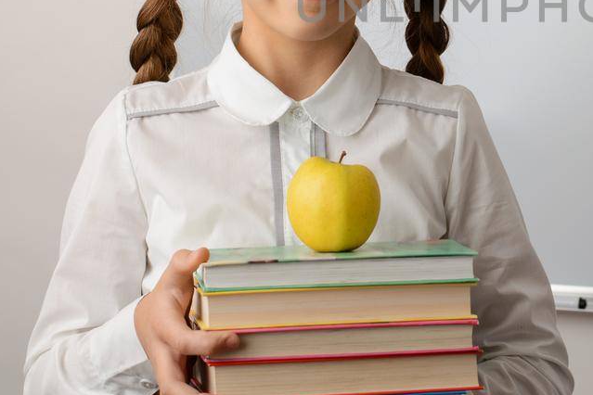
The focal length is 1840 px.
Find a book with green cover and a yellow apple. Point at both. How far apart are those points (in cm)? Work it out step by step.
Book with green cover: pixel (336, 265), depth ≈ 141.1 cm
Yellow apple: pixel (333, 204), depth ≈ 143.5 cm
Difference across the image ≈ 4.4 cm
Depth difference = 143.5 - 141.1 = 2.4 cm
Distance = √(difference across the image² + depth difference²) = √(4.4² + 2.4²) = 5.0 cm
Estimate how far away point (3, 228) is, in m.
2.46
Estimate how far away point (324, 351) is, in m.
1.41
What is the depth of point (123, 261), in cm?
156.2
